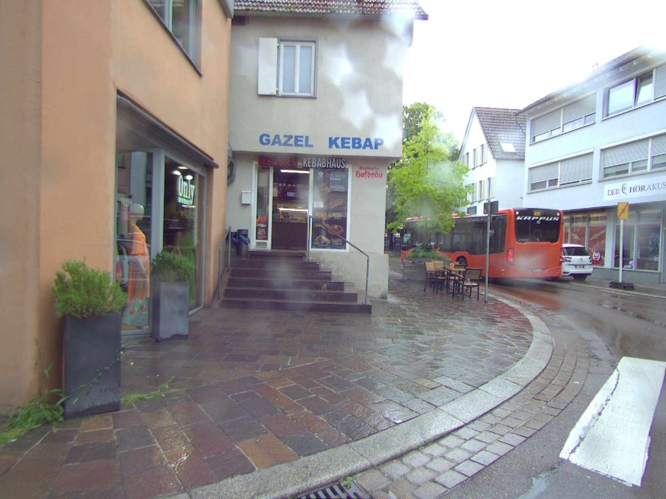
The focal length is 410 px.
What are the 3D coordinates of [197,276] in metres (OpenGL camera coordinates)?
(-2.72, -0.51, -8.14)

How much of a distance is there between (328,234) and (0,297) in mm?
7746

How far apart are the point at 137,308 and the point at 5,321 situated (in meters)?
2.66

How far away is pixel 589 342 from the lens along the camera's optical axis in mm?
6997

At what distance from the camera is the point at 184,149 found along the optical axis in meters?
6.63

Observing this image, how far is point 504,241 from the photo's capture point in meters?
16.4

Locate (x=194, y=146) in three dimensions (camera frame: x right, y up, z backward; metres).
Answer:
(-2.44, 1.75, -7.18)

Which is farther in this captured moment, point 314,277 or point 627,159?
point 627,159

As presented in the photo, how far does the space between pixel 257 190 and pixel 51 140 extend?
744cm

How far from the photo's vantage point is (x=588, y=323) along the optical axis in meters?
8.51

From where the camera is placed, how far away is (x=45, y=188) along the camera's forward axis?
11.0 feet

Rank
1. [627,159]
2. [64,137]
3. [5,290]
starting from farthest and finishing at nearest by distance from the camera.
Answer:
[627,159] → [64,137] → [5,290]

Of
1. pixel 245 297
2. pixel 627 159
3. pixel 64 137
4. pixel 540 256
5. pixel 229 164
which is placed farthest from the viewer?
pixel 627 159

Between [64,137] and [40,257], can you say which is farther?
[64,137]

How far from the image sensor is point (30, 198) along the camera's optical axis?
10.5ft

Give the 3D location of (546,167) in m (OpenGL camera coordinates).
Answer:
(11.74, 4.35, -22.73)

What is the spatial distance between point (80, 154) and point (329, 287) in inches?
223

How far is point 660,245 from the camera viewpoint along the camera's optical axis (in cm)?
1733

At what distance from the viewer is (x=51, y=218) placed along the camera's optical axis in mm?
3456

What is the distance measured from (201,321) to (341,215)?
4.29 metres

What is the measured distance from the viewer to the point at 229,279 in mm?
8671

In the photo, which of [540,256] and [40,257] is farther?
[540,256]

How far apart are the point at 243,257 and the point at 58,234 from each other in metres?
6.58
